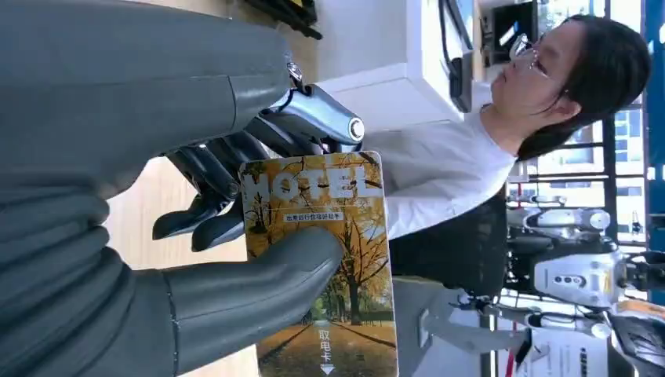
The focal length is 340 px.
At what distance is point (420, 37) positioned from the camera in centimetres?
31.8

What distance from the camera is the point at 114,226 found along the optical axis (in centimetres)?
29.6
